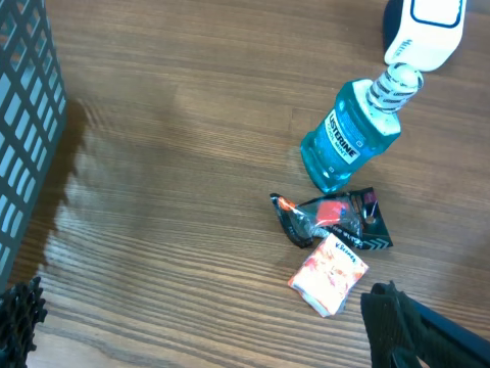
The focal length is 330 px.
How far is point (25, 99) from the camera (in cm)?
28.5
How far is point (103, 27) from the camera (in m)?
0.497
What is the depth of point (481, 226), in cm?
41.7
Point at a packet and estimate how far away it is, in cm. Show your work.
Pixel: (334, 269)
Opposite edges: (308, 301), (352, 251)
Size in the image = sqrt((352 - 308)^2 + (301 - 251)^2) = 67 px
Actual size: about 7.3 cm
Depth = focal length * actual size / size in the image = 330 * 7.3 / 67 = 36.0 cm
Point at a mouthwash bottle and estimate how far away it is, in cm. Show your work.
Pixel: (358, 129)
Opposite edges: (336, 96), (387, 147)
Size in the image = sqrt((387 - 336)^2 + (147 - 96)^2) = 72 px
Actual size: about 7.0 cm
Depth = focal length * actual size / size in the image = 330 * 7.0 / 72 = 32.1 cm
